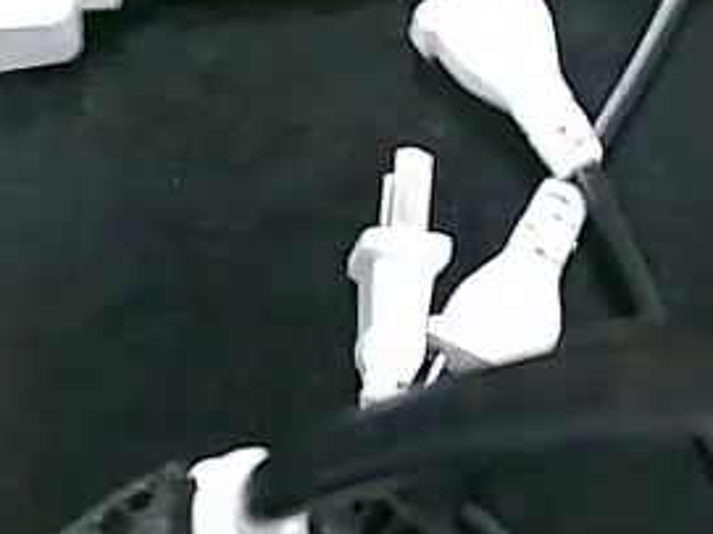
The distance between the camera and the point at (77, 469) comes out to 202 millimetres.
The distance from the camera to the point at (146, 385) is 206 millimetres.
Seen from the camera, the point at (317, 140) lies at a depth of 218 millimetres.
From where the picture was taken, the point at (511, 335) is about 197 millimetres away.
The point at (511, 335) and the point at (317, 140) are 52 millimetres apart.
The camera sees the point at (238, 22) at a depth of 224 millimetres.
